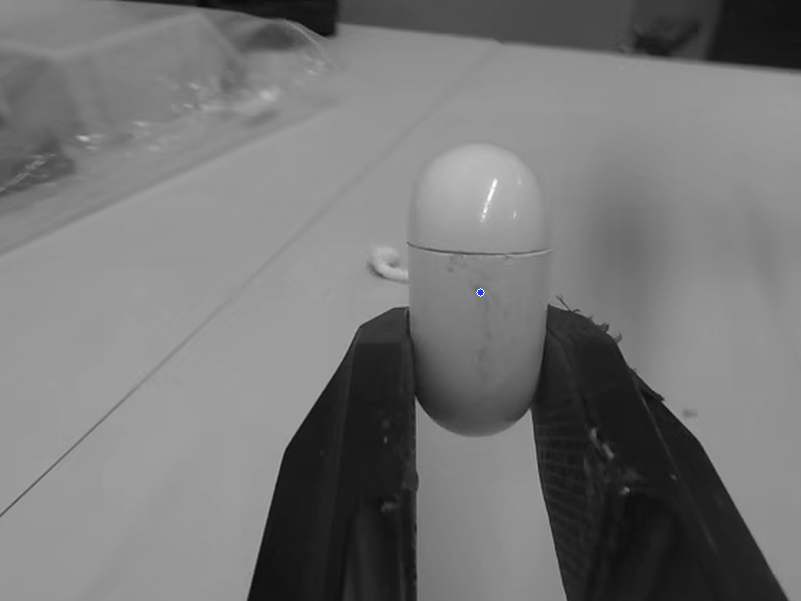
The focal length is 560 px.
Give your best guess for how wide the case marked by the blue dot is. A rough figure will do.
About 20mm.
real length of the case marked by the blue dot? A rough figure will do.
About 41mm.
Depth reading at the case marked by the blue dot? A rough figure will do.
About 74mm.
